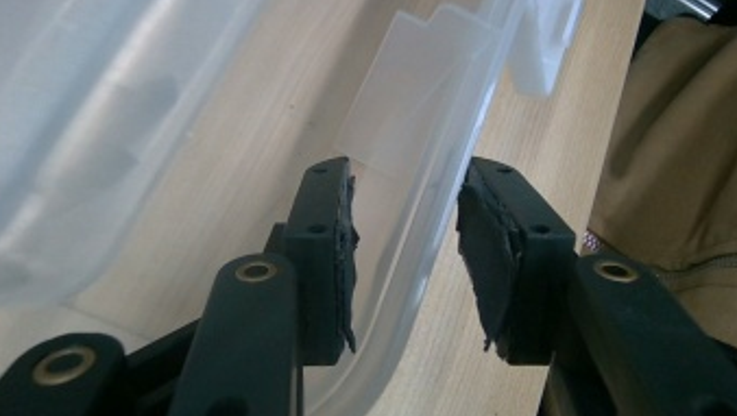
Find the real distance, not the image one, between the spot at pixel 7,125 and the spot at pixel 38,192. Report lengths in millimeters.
27 mm
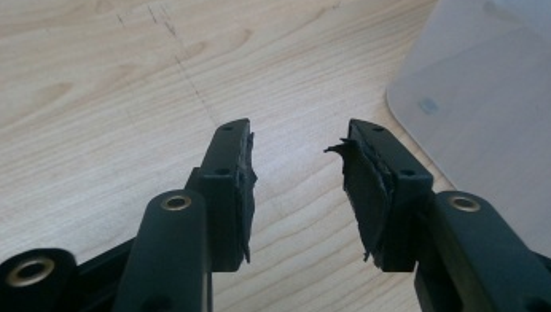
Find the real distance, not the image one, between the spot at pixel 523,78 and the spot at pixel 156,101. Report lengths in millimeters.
177 mm
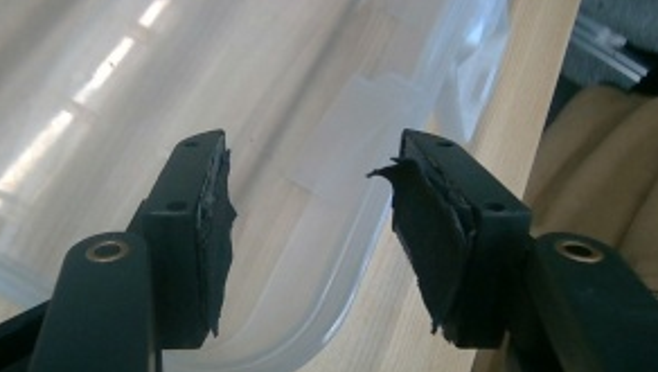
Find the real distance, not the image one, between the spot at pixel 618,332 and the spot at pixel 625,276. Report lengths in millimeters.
13 mm
